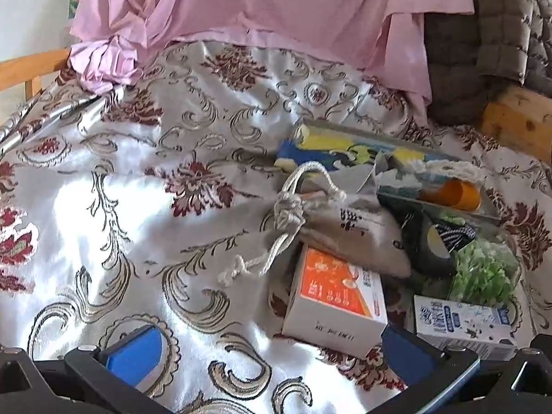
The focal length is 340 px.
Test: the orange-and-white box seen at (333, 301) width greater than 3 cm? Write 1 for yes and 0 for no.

1

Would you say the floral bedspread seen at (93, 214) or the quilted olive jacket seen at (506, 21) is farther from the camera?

the quilted olive jacket

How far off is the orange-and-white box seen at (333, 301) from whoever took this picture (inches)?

10.3 in

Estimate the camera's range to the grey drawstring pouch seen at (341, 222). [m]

0.309 m

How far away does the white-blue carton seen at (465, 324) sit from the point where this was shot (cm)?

28.3 cm

